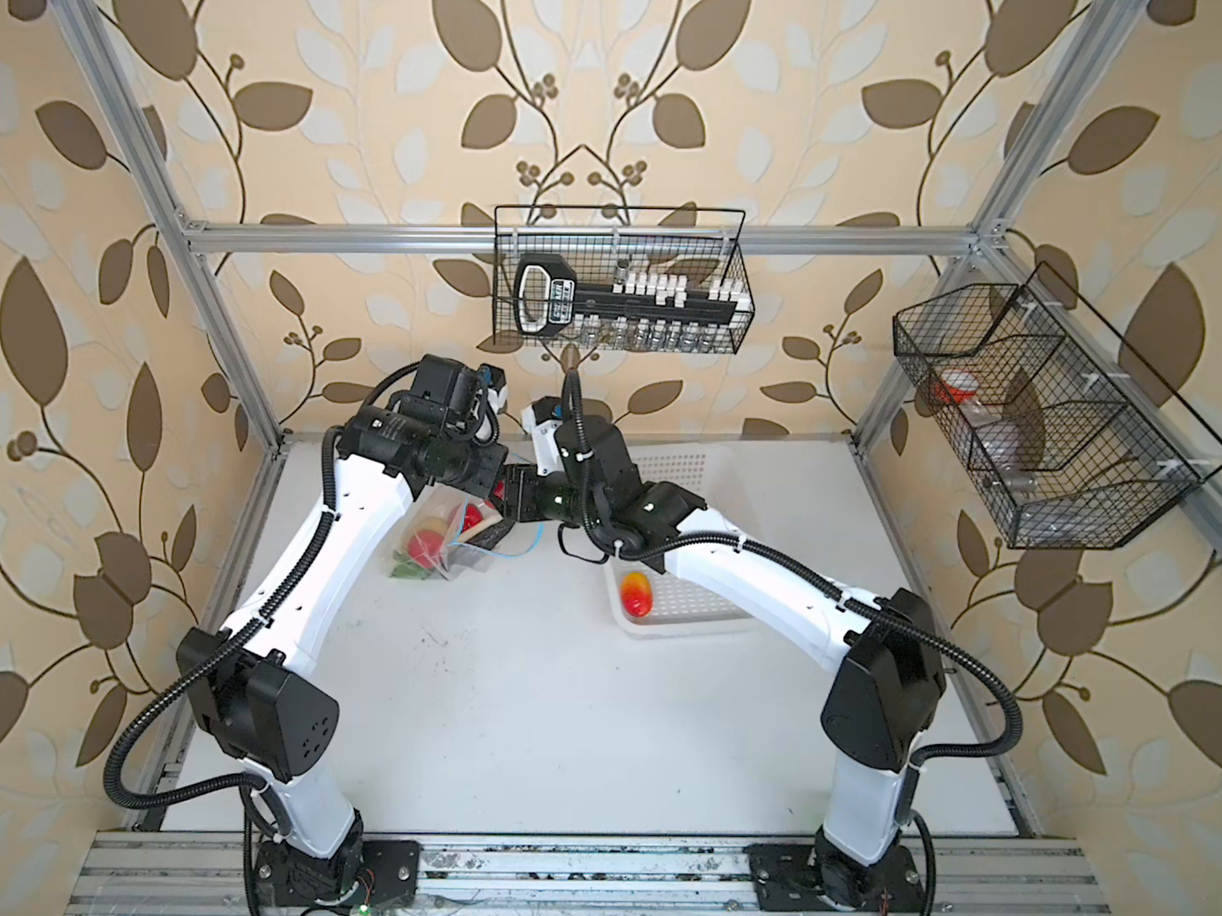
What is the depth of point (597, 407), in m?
1.21
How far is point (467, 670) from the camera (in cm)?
92.6
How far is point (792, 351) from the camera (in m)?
1.11
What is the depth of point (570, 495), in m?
0.64
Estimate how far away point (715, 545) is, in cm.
55.6
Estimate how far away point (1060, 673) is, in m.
0.81
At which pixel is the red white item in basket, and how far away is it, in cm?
(959, 385), 81.8 cm
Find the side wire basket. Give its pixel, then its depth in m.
(1020, 391), 0.820 m
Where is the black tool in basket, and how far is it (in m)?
(638, 312), 0.844 m
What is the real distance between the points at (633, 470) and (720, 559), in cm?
13.5
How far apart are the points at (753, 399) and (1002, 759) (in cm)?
68.8
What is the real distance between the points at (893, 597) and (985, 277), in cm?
68.3
